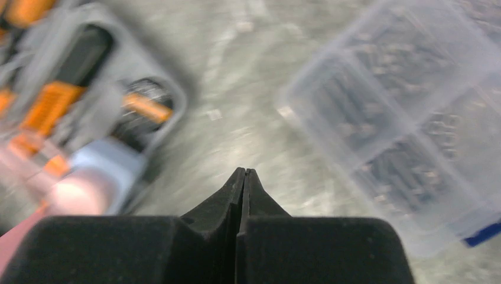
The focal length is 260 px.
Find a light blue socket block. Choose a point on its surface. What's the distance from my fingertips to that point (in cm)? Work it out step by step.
Where the fingertips would meet: at (245, 173), depth: about 14.9 cm
Light blue socket block: at (107, 155), depth: about 18.6 cm
Forward = object depth - fingertip depth = 18.6 - 14.9 = 3.7 cm
Right of the fingertips: about -10.2 cm
Down from the fingertips: about -0.8 cm
Total distance = sqrt(forward^2 + right^2 + down^2) = sqrt(3.7^2 + (-10.2)^2 + (-0.8)^2) = 10.9 cm
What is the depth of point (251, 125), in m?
0.209
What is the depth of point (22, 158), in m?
0.176
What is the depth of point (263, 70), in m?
0.199
